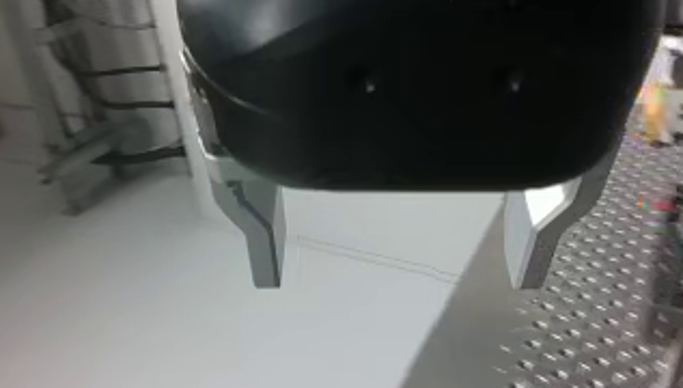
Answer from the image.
- Depth reading at the spot at pixel [416, 328], in cm?
- About 145 centimetres
- Depth reading at the spot at pixel [57, 300], in cm?
- About 159 centimetres
- Depth reading at the spot at pixel [136, 335], in cm?
- About 147 centimetres
- Depth reading at the spot at pixel [399, 268], in cm?
- About 164 centimetres
- Depth reading at the spot at pixel [199, 341], in cm?
- About 144 centimetres
- Depth reading at the spot at pixel [192, 298], in cm?
- About 157 centimetres
- What is the distance between the camera and the spot at pixel [80, 39], in cm?
- About 188 centimetres
